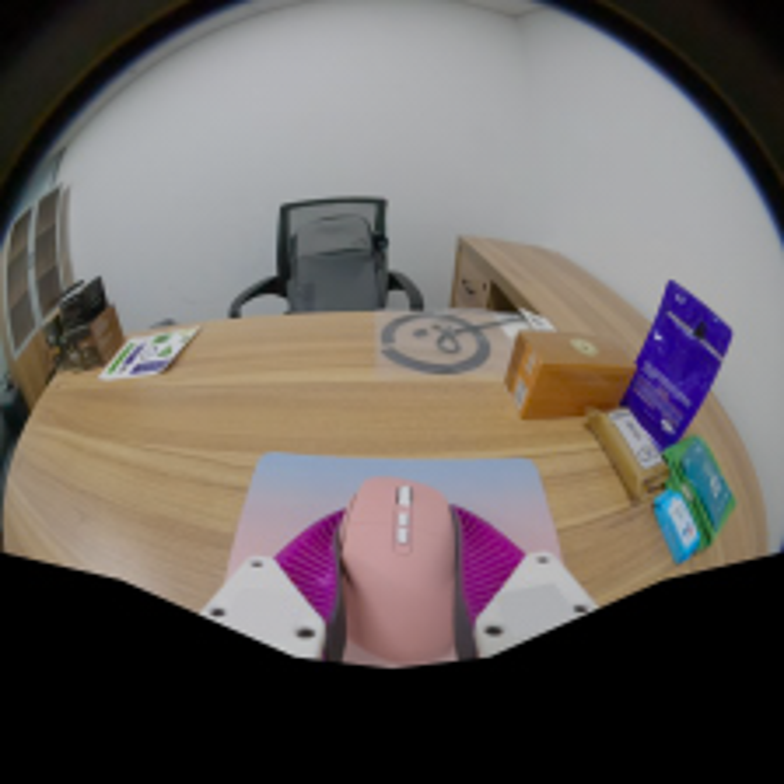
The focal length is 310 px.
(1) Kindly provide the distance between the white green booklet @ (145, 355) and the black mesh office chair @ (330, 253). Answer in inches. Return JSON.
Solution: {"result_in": 30.6}
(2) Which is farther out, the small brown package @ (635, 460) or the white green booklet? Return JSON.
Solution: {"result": "white green booklet"}
